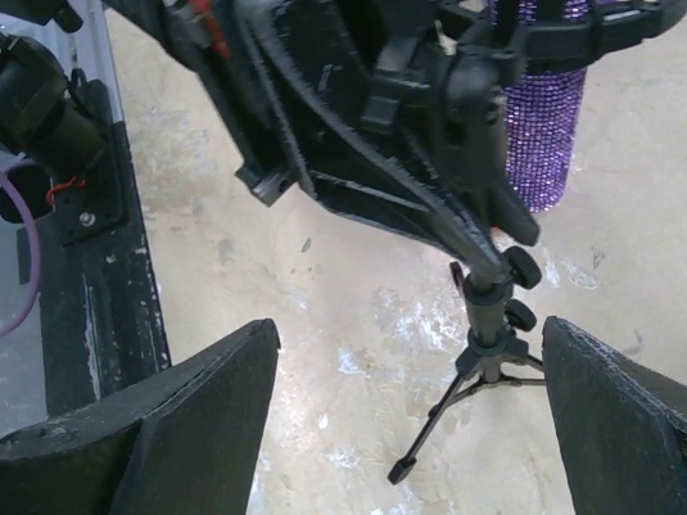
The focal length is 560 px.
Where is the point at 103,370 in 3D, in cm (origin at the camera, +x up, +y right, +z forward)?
(-9.6, -20.1, 49.7)

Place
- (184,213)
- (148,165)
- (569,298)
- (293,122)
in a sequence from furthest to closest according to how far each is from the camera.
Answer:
(148,165) → (184,213) → (569,298) → (293,122)

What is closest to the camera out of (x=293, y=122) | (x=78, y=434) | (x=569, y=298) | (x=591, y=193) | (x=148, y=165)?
(x=78, y=434)

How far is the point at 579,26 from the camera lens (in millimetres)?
160

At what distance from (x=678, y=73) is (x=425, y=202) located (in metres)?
0.390

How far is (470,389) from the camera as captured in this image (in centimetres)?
38.6

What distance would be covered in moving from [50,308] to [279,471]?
27.5 cm

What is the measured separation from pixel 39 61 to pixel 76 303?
0.210m

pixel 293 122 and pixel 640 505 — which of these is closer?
pixel 640 505

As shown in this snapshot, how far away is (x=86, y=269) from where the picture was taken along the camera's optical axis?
1.802ft

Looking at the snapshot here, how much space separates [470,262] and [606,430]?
10.2 cm

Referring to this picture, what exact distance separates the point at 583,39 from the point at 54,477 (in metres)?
0.167

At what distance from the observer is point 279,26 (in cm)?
13.8

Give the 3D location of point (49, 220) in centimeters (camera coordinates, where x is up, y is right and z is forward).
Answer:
(3.7, -28.8, 58.8)

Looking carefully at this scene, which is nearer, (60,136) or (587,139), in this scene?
(587,139)

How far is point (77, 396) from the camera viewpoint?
0.491 metres

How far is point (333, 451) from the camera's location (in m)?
0.409

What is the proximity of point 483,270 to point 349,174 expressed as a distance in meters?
0.059

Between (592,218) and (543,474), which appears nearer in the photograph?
(543,474)

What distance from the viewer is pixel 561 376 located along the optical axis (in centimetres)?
12.8

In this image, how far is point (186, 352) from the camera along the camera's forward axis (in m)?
0.483

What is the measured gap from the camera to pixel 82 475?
0.229 ft

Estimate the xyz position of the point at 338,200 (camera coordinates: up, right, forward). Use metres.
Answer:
(0.022, -0.001, 0.219)
